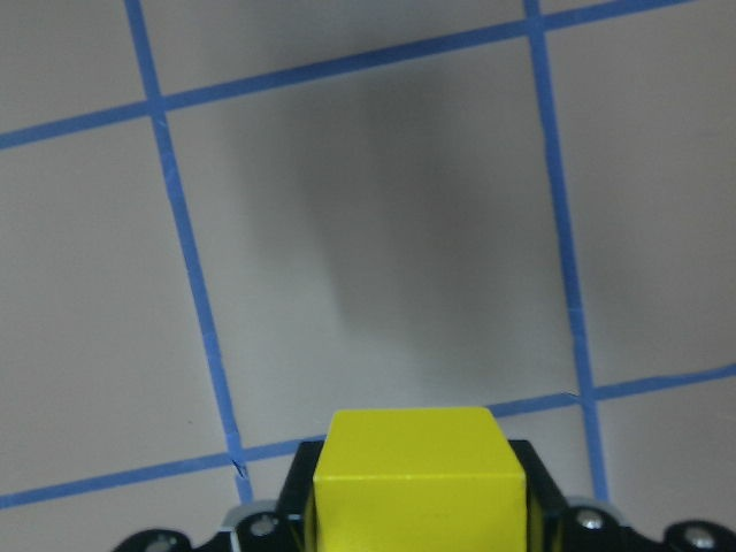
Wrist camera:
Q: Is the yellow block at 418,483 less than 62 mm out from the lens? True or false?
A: false
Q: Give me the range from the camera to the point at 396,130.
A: roughly 331 mm
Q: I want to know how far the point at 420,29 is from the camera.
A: roughly 324 mm
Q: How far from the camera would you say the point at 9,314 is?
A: roughly 351 mm
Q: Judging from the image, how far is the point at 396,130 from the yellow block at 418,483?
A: roughly 245 mm
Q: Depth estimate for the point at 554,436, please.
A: roughly 353 mm
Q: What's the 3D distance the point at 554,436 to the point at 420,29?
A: roughly 274 mm
